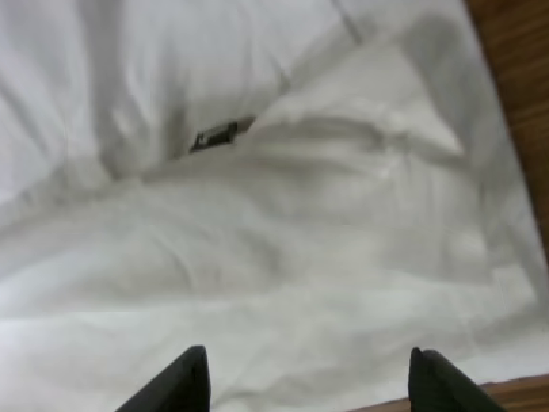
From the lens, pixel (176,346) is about 202 millimeters away.
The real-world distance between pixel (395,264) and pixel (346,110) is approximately 55 millimeters.
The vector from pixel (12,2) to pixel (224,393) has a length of 181 millimeters.
